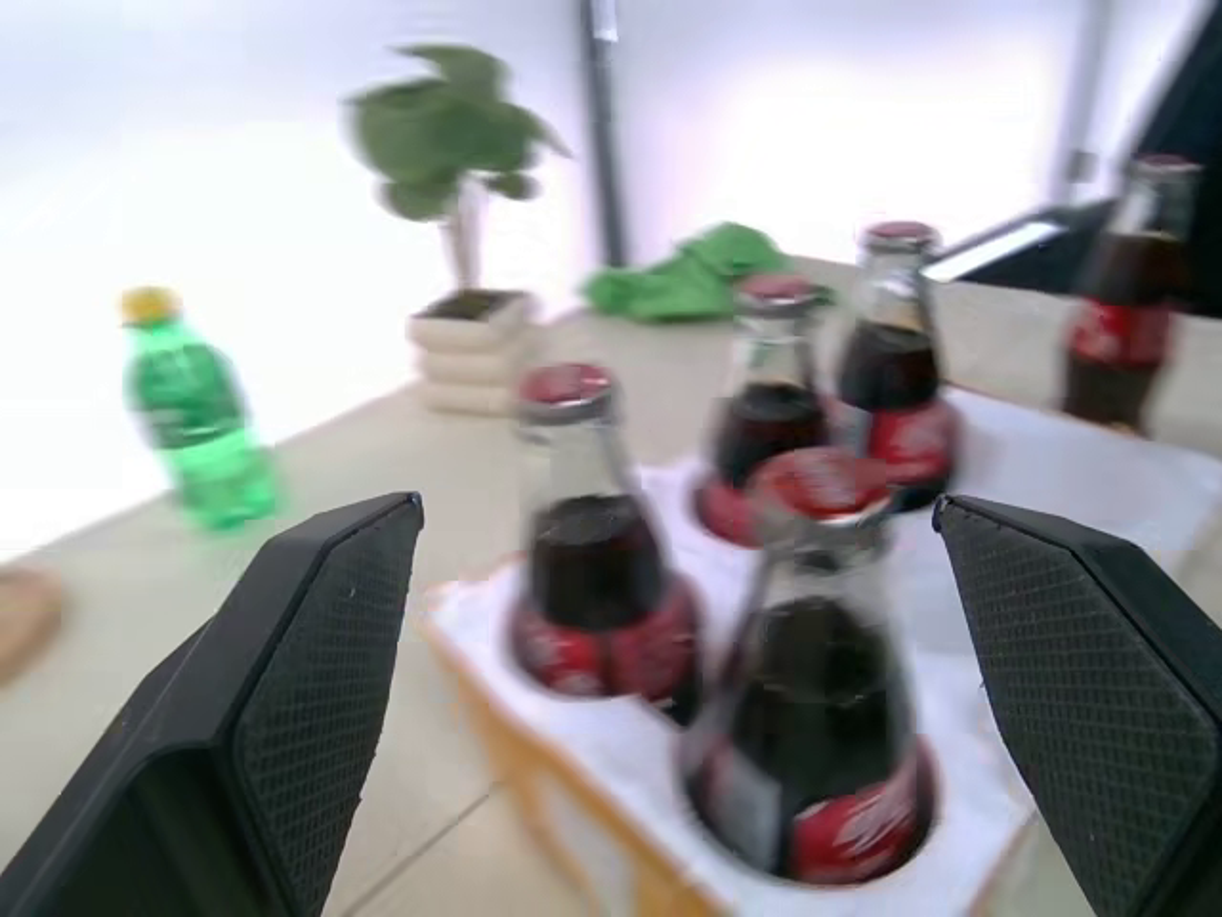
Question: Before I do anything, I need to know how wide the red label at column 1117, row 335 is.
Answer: 3 cm

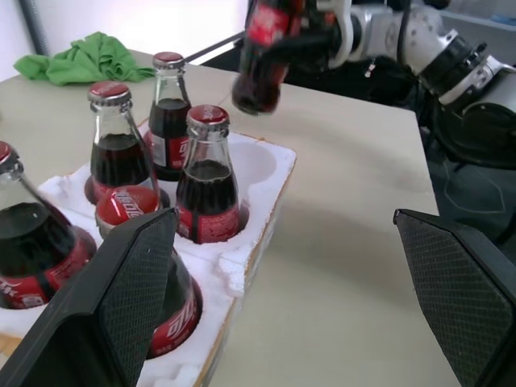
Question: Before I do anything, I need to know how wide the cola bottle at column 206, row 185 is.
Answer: 4 cm

